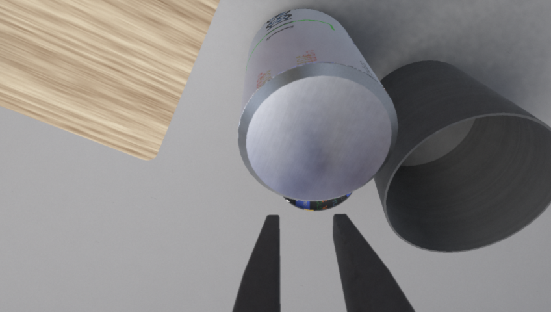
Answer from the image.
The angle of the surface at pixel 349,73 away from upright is 45 deg.
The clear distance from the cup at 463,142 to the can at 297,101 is 1.5 centimetres.
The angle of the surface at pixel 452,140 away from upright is 90 deg.
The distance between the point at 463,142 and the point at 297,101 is 19.3 centimetres.
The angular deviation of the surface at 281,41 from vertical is 0 deg.
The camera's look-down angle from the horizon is 57 deg.
